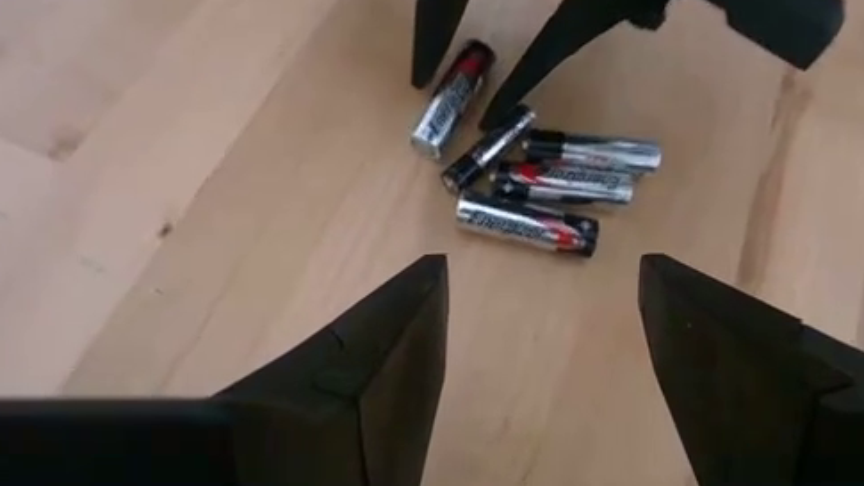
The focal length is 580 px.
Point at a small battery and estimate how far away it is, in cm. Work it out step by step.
Position in the image: (464, 173)
Edges: (448, 187), (531, 112)
Size in the image = √((531 − 448)² + (187 − 112)²) = 112 px
Real size ≈ 4.4 cm
Distance = focal length × real size / size in the image = 580 × 4.4 / 112 = 22.8 cm
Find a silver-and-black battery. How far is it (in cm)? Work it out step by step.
Position in the image: (570, 184)
Edges: (492, 183), (633, 183)
Size in the image = 633 − 492 = 141 px
Real size ≈ 5.1 cm
Distance = focal length × real size / size in the image = 580 × 5.1 / 141 = 21.0 cm
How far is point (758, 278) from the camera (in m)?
0.21
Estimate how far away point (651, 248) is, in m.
0.21
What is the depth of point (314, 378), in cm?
6.1
